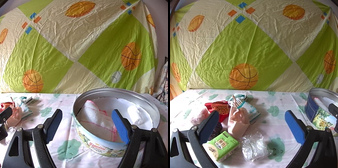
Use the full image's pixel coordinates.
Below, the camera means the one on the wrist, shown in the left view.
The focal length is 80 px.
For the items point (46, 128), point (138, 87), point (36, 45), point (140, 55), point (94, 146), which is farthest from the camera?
point (138, 87)

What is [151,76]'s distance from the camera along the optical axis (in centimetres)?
34.5

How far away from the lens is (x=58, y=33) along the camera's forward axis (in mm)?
300

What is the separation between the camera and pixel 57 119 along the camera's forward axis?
3.53 inches

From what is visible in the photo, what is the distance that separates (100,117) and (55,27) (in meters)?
0.408

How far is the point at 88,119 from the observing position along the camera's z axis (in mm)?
178

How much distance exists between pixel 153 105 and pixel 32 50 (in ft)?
1.846

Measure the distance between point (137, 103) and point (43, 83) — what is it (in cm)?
46.9

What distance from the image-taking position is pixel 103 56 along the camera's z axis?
1.213 feet

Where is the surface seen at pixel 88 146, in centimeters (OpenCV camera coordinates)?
(0.9, 14.1, 13.8)

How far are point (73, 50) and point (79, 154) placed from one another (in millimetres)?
372

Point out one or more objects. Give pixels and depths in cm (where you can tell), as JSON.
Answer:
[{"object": "white cloth", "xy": [96, 116], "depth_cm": 17.9}, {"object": "round tin", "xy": [116, 130]}]

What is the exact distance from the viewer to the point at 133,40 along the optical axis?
0.322 metres

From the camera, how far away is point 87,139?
0.425 ft

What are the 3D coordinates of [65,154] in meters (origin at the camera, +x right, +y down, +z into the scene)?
(-0.042, 0.153, 0.119)

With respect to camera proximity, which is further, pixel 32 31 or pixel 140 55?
pixel 140 55

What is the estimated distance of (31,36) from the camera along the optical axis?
0.287 m

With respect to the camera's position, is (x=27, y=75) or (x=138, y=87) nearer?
(x=27, y=75)
